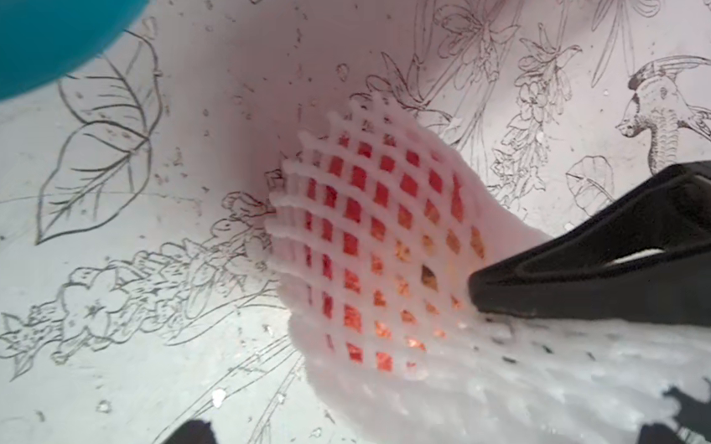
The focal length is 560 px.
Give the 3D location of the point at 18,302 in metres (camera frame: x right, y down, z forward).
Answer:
(-0.096, 0.020, 0.184)

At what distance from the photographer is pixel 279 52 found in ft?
0.677

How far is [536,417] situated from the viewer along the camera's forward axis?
0.123 meters

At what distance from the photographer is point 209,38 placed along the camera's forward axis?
194mm

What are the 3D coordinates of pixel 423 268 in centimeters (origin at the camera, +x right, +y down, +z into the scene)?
(2.0, 1.1, 16.0)

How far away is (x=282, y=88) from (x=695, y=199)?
0.466 feet

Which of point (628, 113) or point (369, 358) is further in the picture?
point (628, 113)

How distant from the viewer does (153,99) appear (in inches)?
7.46

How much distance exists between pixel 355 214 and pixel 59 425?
11.0cm

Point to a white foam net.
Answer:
(522, 427)

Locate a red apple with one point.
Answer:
[350,170]

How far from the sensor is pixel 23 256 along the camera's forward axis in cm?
18.2

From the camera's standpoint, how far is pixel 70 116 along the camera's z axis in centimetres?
17.9

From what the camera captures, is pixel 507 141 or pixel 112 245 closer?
pixel 112 245

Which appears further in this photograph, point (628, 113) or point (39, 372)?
point (628, 113)

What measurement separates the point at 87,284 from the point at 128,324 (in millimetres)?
18

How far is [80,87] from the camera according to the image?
0.179 m

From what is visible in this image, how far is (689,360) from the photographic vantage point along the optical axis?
11.7 cm

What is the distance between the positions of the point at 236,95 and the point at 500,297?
116mm
